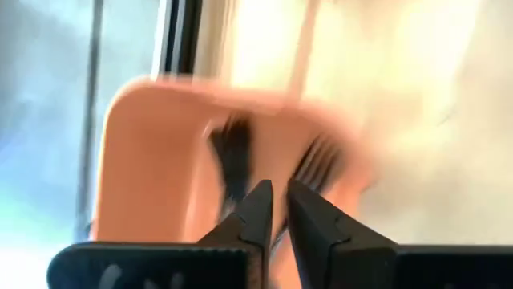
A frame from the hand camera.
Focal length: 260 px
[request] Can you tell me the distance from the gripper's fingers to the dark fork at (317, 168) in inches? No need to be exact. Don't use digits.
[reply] three inches
